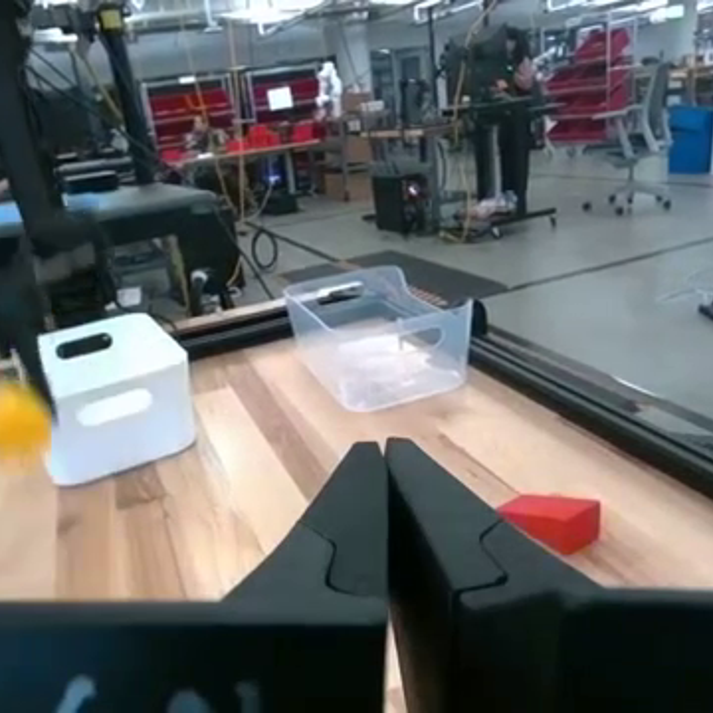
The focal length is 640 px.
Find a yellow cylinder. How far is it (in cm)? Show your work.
Location: (16, 418)
Endpoints: (15, 379), (15, 464)
Size in pixels = 464 - 379 = 85 px
Actual size ~ 4.4 cm
Distance = focal length * actual size / size in pixels = 640 * 4.4 / 85 = 33.1 cm
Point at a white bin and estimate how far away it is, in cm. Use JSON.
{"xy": [117, 397], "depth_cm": 50.8}
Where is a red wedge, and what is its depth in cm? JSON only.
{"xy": [551, 519], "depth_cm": 37.7}
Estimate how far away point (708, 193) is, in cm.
504.9
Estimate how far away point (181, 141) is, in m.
4.519
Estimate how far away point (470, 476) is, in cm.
46.4
